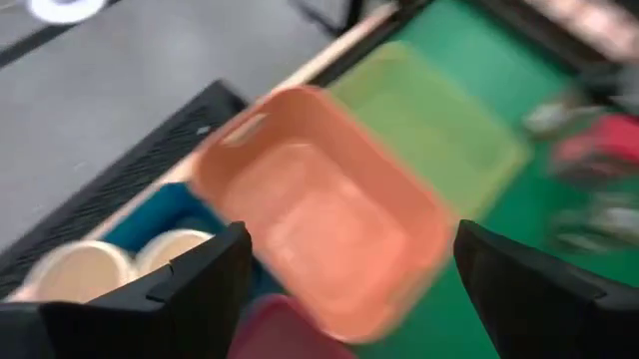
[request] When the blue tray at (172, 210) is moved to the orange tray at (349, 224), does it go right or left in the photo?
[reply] right
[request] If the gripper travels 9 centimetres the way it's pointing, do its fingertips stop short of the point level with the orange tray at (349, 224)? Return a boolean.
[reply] True
